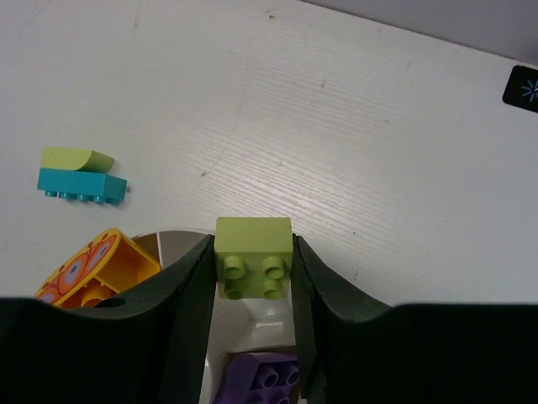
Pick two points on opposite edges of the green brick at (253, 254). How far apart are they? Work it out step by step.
Real size ≈ 3.4 cm
Opposite edges: (253, 218), (253, 297)
Size in the image = 297 - 218 = 79 px
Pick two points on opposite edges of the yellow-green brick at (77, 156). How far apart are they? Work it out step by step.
Real size ≈ 1.8 cm
Opposite edges: (76, 170), (78, 149)
Size in the image = √((78 - 76)² + (170 - 149)²) = 21 px
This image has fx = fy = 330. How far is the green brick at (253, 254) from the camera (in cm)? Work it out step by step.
Distance from the camera = focal length × real size / size in the image = 330 × 3.4 / 79 = 14.2 cm
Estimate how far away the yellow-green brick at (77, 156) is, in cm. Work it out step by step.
Distance from the camera = focal length × real size / size in the image = 330 × 1.8 / 21 = 28.3 cm
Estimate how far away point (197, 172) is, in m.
0.295
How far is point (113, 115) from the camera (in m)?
0.313
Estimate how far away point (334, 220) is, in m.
0.273
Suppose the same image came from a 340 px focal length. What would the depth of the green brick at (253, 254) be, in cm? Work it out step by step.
Distance from the camera = focal length × real size / size in the image = 340 × 3.4 / 79 = 14.6 cm
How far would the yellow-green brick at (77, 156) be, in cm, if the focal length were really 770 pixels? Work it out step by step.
Distance from the camera = focal length × real size / size in the image = 770 × 1.8 / 21 = 66.0 cm
